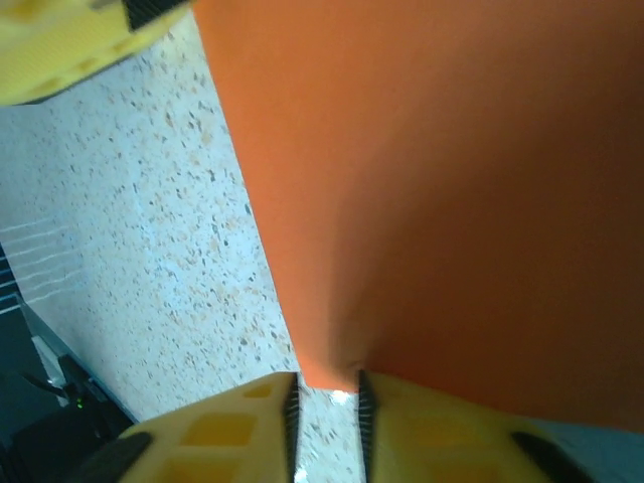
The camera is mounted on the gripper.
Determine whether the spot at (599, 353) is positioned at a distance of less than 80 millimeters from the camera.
yep

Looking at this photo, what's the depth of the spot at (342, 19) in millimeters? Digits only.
72

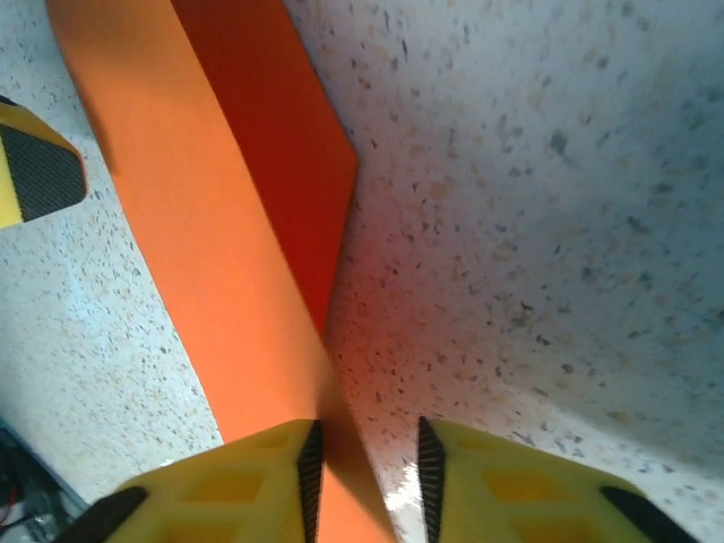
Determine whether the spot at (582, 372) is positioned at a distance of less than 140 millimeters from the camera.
yep

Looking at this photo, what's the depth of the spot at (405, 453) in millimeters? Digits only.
131

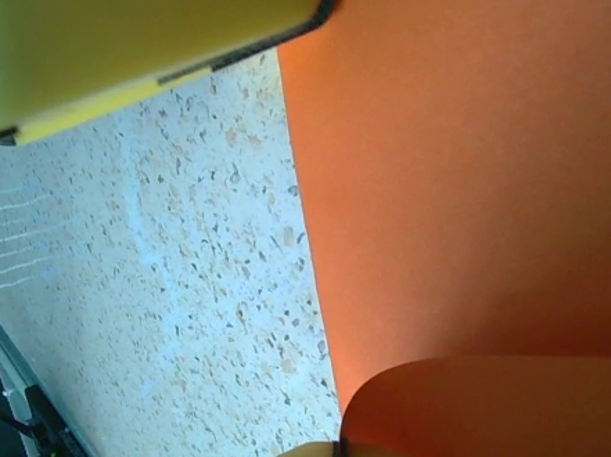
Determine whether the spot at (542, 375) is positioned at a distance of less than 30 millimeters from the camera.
nope

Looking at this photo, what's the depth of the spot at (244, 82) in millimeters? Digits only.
115

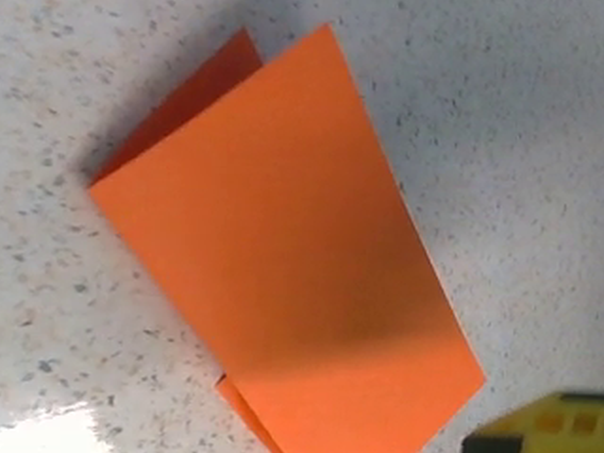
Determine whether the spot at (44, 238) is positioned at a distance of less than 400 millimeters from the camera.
yep

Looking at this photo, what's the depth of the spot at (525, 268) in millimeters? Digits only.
466

